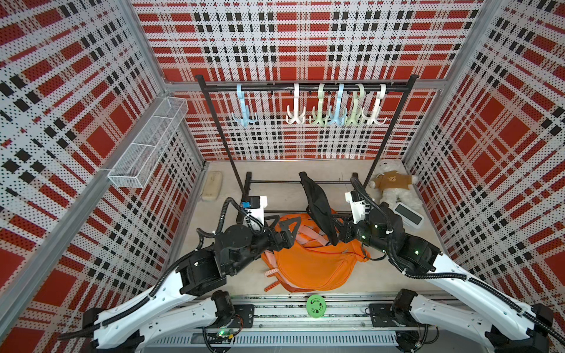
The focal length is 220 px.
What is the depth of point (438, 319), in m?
0.562
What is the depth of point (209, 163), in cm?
123.7
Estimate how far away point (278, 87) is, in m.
0.632
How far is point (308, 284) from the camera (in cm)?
71.1
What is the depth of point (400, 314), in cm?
64.9
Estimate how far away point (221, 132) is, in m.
0.772
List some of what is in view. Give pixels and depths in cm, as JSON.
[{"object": "white wire basket", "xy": [134, 167], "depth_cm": 69.5}, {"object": "beige glasses case", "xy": [214, 179], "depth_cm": 110.0}, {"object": "green round disc", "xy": [316, 305], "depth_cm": 73.3}]
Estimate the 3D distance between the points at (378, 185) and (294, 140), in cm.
50.1
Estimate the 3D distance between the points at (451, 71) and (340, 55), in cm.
46.0
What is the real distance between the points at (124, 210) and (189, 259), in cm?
43.1
